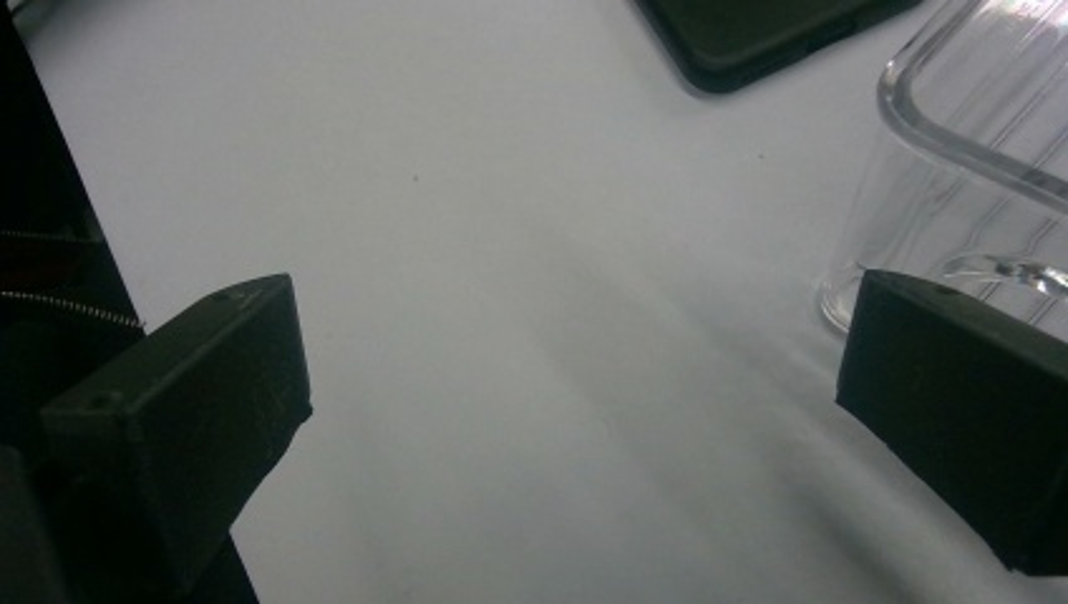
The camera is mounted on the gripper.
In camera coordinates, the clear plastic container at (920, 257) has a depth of 13.0 cm.
